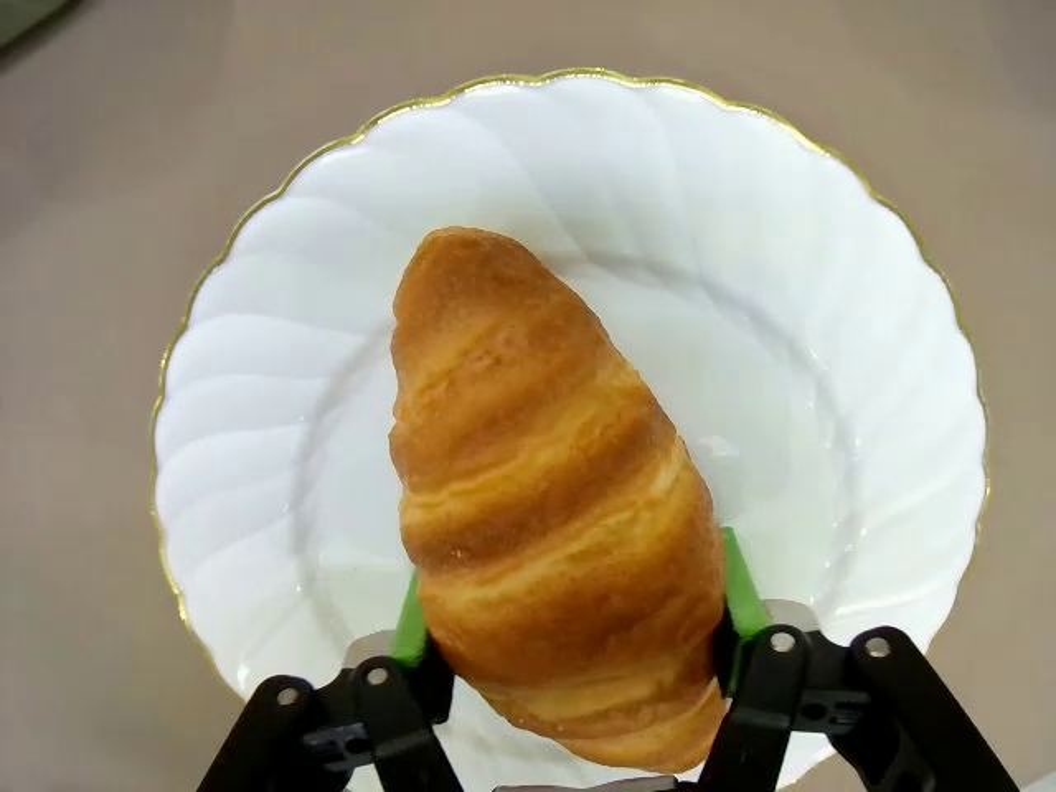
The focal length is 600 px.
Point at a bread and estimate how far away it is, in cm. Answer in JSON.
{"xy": [563, 543], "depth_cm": 10.4}
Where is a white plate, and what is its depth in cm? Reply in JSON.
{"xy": [779, 309], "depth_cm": 12.2}
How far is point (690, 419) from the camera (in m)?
0.132
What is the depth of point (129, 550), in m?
0.159
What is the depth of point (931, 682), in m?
0.077
